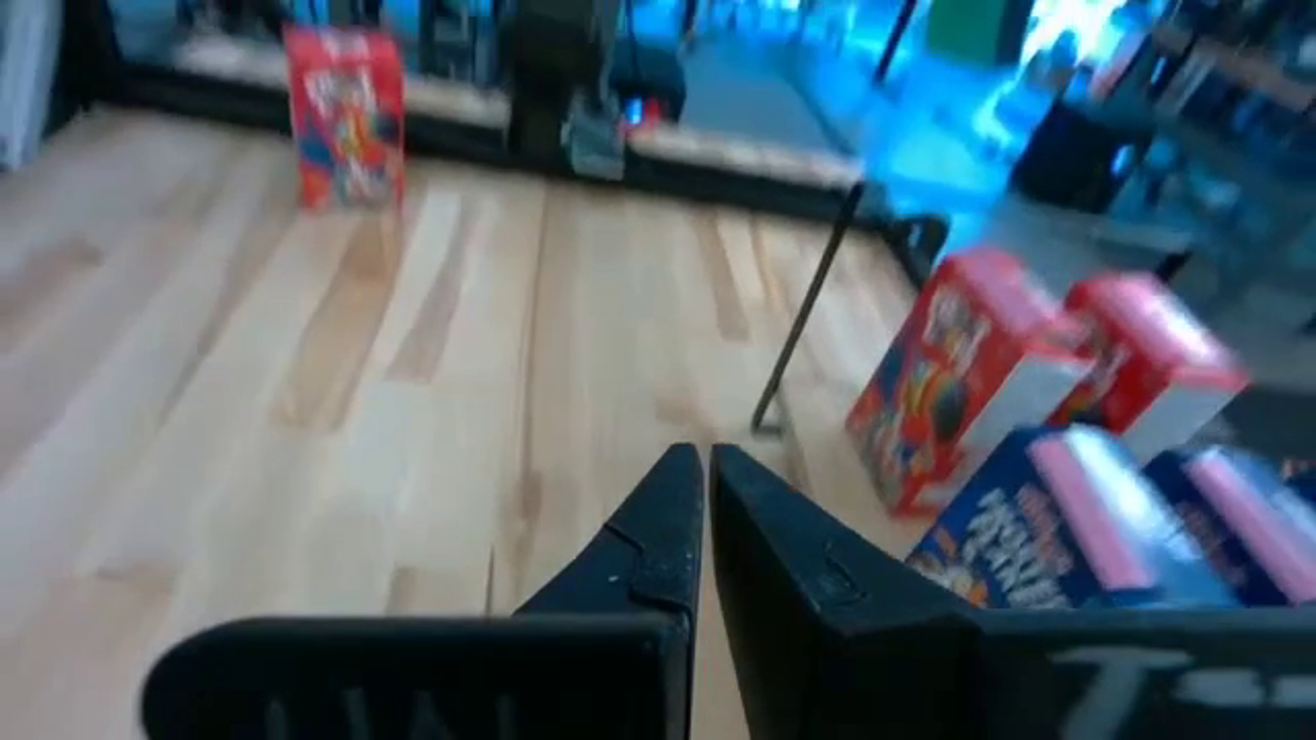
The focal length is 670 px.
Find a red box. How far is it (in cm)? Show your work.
Pixel: (344, 62)
Endpoints: (292, 119), (403, 113)
Span in the image = sqrt((403 - 292)^2 + (119 - 113)^2) = 111 px
Physical span: about 7.4 cm
Distance from the camera = focal length * physical span / span in the image = 670 * 7.4 / 111 = 44.7 cm
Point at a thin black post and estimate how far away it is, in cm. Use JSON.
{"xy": [844, 223], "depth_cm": 35.2}
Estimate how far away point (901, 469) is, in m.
0.343
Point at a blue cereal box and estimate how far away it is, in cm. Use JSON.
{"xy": [1249, 516], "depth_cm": 21.6}
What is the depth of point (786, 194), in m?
0.706
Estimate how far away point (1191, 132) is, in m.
3.063
